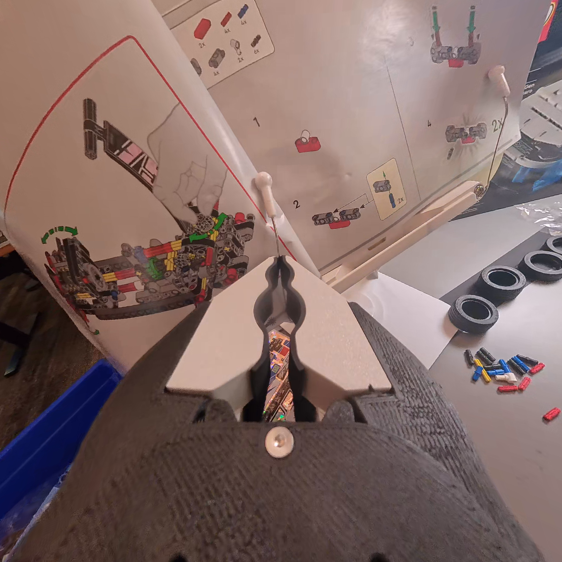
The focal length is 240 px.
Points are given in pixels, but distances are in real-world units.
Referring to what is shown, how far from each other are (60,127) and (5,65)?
0.027 metres

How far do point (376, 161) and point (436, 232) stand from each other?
30.6cm

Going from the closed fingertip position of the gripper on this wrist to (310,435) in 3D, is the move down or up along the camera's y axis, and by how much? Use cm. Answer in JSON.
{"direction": "down", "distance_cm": 4.8}

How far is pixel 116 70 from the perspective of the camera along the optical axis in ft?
0.339

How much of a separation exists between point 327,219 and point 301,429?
0.136m

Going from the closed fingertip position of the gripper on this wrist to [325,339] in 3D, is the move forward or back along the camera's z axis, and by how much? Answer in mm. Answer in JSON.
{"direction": "back", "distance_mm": 73}

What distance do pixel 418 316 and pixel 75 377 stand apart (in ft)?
5.912

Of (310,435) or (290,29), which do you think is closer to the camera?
(310,435)

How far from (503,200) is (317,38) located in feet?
1.378

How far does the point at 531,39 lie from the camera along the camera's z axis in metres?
0.178

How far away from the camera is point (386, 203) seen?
0.172 metres

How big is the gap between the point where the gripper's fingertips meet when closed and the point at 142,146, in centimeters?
9.2

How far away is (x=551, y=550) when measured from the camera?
0.173m

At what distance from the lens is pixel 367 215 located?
17.0 centimetres

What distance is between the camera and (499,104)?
190mm

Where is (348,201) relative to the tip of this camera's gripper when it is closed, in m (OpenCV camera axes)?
(0.047, -0.040, 0.010)

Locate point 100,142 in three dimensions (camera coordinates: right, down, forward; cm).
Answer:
(-8.5, -6.6, 11.2)

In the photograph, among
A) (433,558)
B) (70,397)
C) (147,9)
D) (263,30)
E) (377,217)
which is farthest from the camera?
(70,397)

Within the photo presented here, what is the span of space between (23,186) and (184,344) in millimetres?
128

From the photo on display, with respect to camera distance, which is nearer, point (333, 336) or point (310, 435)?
point (310, 435)

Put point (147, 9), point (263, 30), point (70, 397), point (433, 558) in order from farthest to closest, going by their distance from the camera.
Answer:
point (70, 397) → point (263, 30) → point (147, 9) → point (433, 558)

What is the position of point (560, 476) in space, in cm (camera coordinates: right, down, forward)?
(23.0, 16.1, 19.4)

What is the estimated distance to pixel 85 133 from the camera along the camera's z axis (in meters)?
0.110

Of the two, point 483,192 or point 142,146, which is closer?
point 142,146

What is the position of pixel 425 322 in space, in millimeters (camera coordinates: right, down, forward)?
(185, 53, 302)

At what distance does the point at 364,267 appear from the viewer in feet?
0.567

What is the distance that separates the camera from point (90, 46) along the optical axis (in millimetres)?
99
